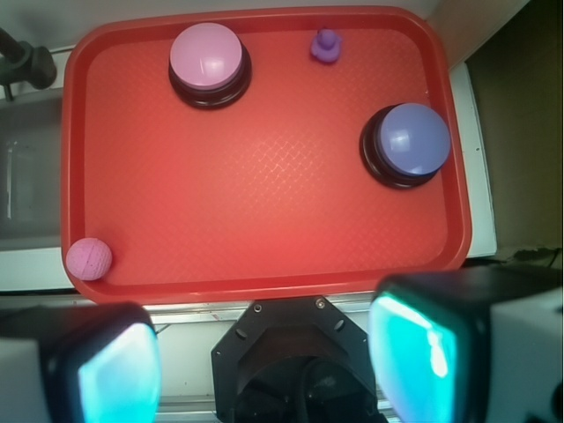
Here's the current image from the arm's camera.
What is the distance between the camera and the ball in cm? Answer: 28.2 cm
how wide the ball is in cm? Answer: 4.5 cm
